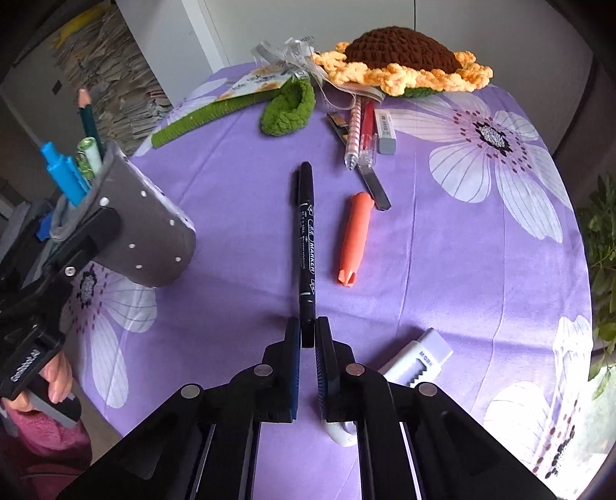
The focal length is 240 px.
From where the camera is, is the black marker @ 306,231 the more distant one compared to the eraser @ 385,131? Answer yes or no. No
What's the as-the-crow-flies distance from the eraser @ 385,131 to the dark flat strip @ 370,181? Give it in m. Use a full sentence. The distance from the eraser @ 385,131 to the dark flat strip @ 370,181 is 0.060 m.
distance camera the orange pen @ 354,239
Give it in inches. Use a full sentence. The orange pen @ 354,239 has a depth from the camera of 5.6 in.
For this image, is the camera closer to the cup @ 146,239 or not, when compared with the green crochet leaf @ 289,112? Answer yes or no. Yes
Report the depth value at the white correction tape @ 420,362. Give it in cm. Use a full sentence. Measured from the camera, the white correction tape @ 420,362 is 10.4 cm away.
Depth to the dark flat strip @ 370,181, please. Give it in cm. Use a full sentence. Looking through the camera, the dark flat strip @ 370,181 is about 16.8 cm away.
